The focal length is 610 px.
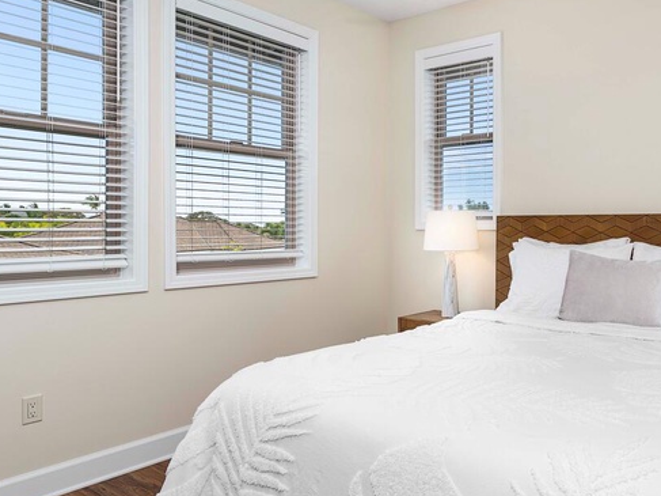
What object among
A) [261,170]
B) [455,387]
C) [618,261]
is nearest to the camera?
[455,387]

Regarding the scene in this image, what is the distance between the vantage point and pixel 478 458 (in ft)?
4.15

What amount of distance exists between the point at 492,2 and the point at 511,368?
2.85 m

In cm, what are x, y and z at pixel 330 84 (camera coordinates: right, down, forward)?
(2, -109, 413)

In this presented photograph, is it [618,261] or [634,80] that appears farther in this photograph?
[634,80]

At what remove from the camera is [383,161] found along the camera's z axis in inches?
178

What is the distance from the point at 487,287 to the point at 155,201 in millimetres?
2074

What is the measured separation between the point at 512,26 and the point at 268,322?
2417 mm

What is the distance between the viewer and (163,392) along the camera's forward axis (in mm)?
3345

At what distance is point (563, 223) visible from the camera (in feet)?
11.1

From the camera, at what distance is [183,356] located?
342 cm

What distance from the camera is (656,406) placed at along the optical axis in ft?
4.63

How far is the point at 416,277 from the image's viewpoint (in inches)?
171

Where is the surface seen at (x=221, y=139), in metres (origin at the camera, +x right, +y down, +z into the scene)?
(-0.59, -0.62, 3.64)

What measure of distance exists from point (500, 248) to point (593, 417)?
7.80 ft

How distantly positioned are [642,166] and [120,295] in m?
2.81

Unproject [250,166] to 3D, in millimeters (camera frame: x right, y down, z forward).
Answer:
(-456, -492, 3800)

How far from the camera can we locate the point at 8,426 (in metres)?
2.84

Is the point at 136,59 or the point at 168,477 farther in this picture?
the point at 136,59

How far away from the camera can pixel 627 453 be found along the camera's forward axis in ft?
3.78

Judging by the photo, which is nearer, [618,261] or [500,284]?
[618,261]

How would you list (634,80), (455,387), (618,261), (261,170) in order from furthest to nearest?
(261,170) > (634,80) > (618,261) > (455,387)

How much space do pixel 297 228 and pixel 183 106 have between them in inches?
41.3
